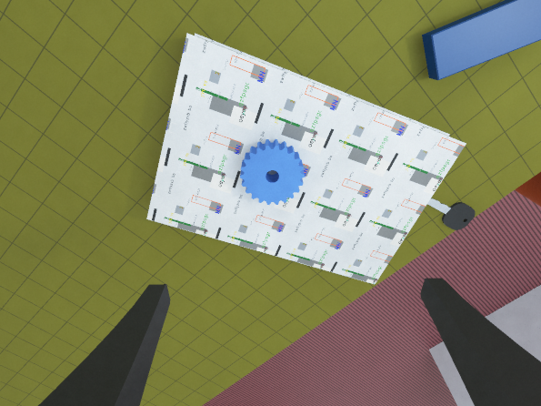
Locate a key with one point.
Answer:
(454, 214)

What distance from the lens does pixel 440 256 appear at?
1.14m

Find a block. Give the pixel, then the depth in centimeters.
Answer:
[489,33], 23.7 centimeters

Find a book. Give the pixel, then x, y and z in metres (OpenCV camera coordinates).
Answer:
(335, 147), at (0.053, -0.045, 0.265)

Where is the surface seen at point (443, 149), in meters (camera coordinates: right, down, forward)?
(0.142, -0.044, 0.266)

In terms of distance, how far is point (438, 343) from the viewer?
135.0 cm

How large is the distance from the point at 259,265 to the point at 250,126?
162 millimetres

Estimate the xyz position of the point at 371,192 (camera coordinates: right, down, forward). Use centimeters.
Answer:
(8.8, -0.9, 28.4)

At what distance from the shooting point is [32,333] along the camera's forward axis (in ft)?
1.31

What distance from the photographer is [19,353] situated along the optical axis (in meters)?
0.42

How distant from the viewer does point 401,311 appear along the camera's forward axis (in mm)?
1266

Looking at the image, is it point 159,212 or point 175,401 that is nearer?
point 159,212

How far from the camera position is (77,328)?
15.59 inches

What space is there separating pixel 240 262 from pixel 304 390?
1.39m

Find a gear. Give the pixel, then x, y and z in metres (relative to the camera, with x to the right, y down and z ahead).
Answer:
[269, 182], at (-0.001, -0.016, 0.260)

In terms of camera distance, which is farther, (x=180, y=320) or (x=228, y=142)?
(x=180, y=320)

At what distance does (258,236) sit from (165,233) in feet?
0.33

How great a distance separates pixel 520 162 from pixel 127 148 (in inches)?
14.27

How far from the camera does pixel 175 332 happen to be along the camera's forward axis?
0.40 m

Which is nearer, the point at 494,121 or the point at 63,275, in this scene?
the point at 494,121

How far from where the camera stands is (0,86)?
0.27m
